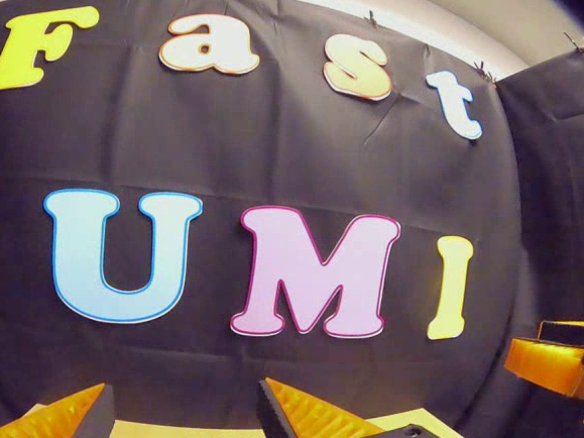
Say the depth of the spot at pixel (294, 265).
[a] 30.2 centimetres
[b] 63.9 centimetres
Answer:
b
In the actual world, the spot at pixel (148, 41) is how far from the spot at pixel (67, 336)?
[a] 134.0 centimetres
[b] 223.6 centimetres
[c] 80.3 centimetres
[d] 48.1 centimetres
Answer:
c
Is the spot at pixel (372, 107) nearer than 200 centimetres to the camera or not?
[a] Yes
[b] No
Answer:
a
